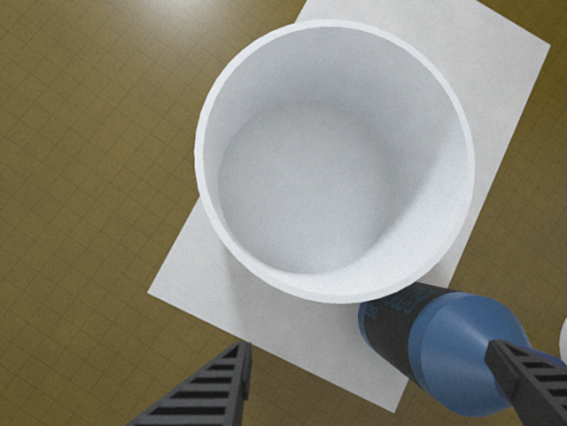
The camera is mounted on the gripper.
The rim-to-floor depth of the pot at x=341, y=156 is 10.5 cm.
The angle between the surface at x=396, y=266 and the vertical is 1°.
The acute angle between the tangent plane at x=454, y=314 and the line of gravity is 35°.
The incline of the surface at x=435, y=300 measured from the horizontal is 90°.
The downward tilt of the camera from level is 81°.
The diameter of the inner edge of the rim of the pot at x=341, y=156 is 15.8 cm.
